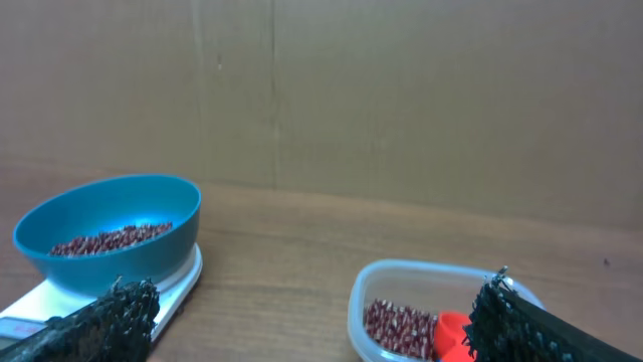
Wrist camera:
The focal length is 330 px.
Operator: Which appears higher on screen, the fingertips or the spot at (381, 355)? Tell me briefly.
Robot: In the picture, the fingertips appear higher than the spot at (381, 355).
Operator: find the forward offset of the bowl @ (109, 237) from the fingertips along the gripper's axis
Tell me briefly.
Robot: About 247 millimetres.
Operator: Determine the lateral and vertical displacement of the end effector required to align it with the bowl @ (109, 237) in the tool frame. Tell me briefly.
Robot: Go 251 millimetres left and 152 millimetres down.
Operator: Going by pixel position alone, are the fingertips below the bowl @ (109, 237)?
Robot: Yes.
